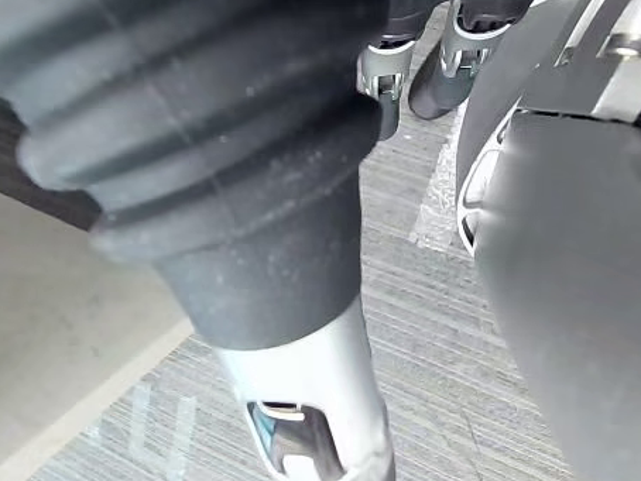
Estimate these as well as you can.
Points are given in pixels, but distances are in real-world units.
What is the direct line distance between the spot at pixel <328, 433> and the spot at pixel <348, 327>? 2.0 centimeters
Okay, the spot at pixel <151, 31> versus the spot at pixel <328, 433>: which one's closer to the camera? the spot at pixel <151, 31>
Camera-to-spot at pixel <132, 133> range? 4.8 centimeters
